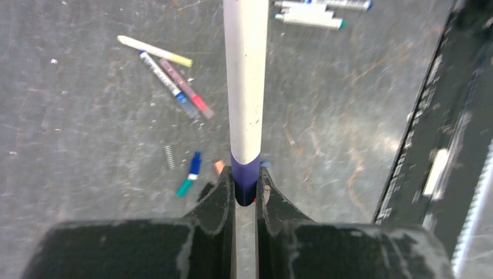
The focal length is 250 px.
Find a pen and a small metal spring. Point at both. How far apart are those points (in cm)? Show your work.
Pen: pixel (246, 86), depth ≈ 8.4 cm
Small metal spring: pixel (170, 156), depth ≈ 37.6 cm
Gap across the image ≈ 12.5 cm
Depth gap = 37.6 - 8.4 = 29.2 cm
Total distance = sqrt(gap across the image^2 + depth gap^2) = sqrt(12.5^2 + 29.2^2) = 31.8 cm
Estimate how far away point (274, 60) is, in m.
0.386
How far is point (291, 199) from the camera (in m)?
0.370
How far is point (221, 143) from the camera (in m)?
0.380
